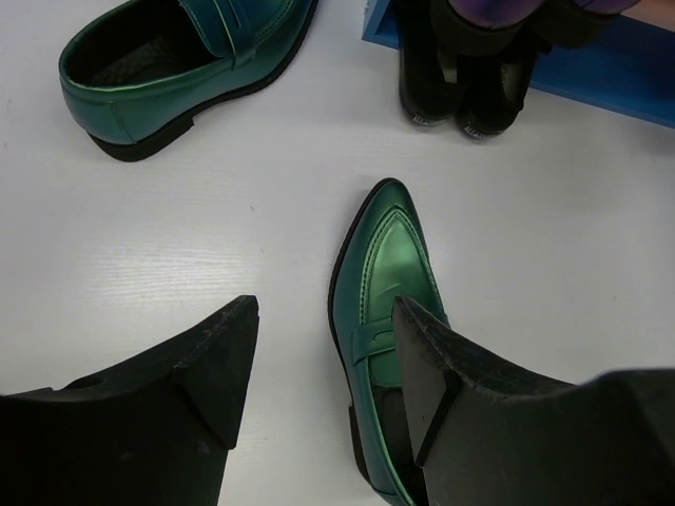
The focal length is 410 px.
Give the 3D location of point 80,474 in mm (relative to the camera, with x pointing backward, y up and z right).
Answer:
(-55, -29, -35)

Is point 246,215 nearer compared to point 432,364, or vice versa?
point 432,364

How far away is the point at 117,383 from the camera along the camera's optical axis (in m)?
0.072

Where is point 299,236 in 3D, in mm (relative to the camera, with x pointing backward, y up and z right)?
(-421, 23, -42)

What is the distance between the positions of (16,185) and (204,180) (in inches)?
6.51

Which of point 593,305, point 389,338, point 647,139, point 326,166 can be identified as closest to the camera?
point 389,338

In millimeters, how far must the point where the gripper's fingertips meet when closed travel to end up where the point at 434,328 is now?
52

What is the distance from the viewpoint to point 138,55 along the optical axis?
36.9 cm

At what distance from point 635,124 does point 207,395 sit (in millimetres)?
631

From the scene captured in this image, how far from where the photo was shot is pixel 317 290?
419mm

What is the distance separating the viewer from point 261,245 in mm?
413

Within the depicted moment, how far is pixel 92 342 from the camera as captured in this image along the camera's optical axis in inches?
14.61

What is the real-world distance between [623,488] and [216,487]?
98 mm

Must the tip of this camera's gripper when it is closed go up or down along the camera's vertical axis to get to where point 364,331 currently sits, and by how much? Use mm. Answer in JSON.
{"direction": "down", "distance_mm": 48}

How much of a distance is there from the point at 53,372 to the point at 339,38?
438 millimetres

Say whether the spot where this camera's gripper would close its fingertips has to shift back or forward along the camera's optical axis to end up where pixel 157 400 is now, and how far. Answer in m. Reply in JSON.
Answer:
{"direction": "back", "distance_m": 0.078}

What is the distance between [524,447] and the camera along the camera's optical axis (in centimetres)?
5.3

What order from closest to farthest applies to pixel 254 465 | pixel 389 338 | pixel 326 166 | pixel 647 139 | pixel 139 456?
pixel 139 456, pixel 389 338, pixel 254 465, pixel 326 166, pixel 647 139

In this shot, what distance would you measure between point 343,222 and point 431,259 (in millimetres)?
105

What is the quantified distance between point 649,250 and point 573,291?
126 millimetres

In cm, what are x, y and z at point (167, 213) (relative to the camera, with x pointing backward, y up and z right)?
(-39.8, 4.4, -16.8)

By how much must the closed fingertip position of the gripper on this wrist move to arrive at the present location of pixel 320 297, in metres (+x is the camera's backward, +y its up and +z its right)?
(-0.269, -0.023, -0.015)

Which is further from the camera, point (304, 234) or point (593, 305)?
point (593, 305)

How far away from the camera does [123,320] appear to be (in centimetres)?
37.9

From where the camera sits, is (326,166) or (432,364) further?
(326,166)

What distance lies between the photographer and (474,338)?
0.448 metres

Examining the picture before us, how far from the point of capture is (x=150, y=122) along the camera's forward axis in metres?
0.353
